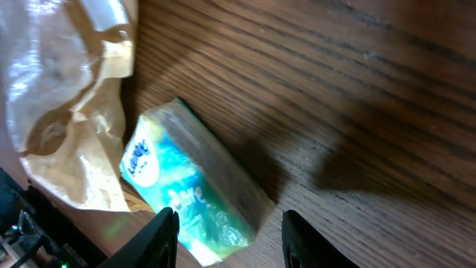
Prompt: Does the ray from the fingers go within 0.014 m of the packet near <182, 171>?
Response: no

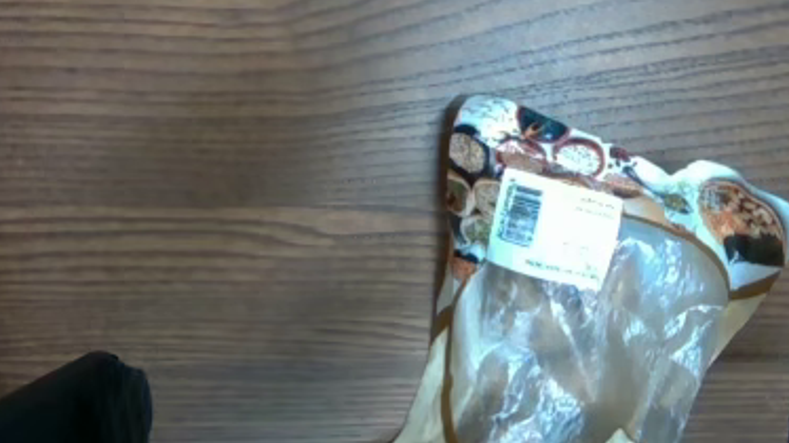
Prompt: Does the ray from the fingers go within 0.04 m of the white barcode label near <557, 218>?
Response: no

